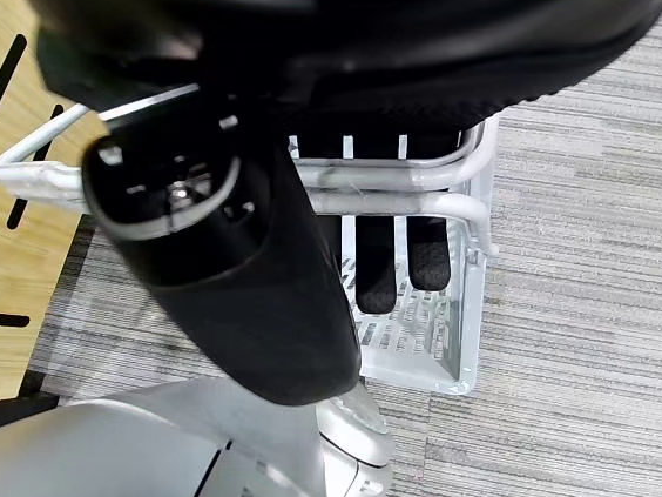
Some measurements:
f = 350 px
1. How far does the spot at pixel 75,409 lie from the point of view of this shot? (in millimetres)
About 111 mm.
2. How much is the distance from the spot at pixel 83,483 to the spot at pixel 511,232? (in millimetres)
About 656 mm, straight-line.
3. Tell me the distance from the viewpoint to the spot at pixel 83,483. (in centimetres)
About 9.2 cm from the camera.
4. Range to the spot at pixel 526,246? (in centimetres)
Somewhere near 60.9 cm.
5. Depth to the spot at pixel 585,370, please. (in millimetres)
The camera is 548 mm from the spot at pixel 585,370.
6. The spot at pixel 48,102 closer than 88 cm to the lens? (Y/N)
Y
